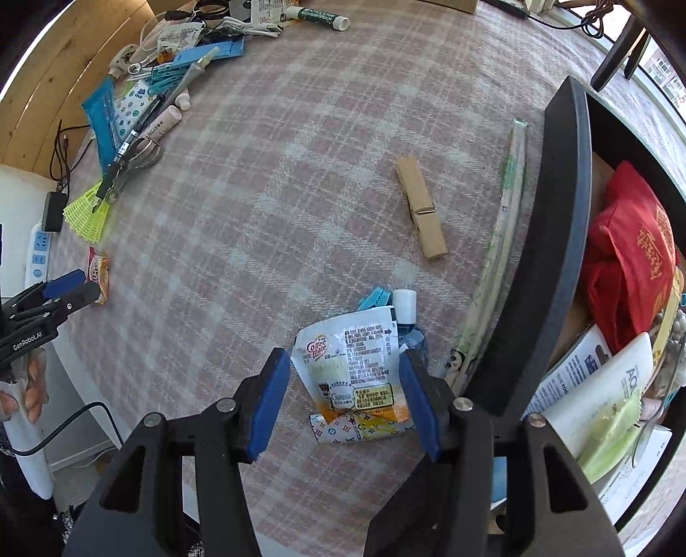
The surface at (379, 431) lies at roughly one hundred twenty-nine millimetres from the camera.
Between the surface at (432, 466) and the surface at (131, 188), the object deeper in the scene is the surface at (131, 188).
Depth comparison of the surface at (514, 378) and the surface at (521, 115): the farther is the surface at (521, 115).
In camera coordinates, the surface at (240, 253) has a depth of one hundred sixty millimetres.
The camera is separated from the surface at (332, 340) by one hundred thirty-one millimetres.
